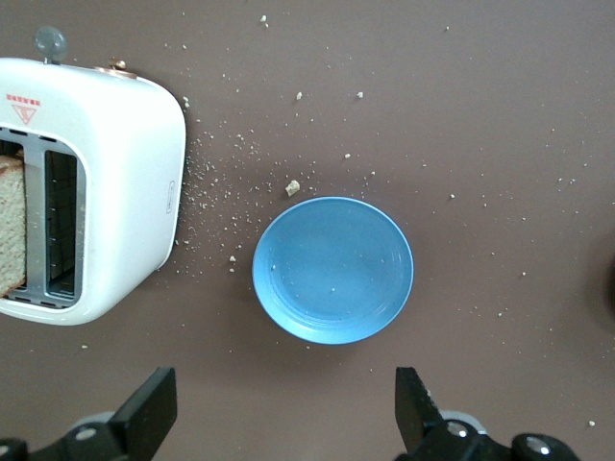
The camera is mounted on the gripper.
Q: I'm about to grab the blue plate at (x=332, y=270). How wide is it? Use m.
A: 0.197 m
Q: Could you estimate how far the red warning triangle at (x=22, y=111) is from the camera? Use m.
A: 0.271 m
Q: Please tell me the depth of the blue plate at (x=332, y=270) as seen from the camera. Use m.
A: 0.474 m
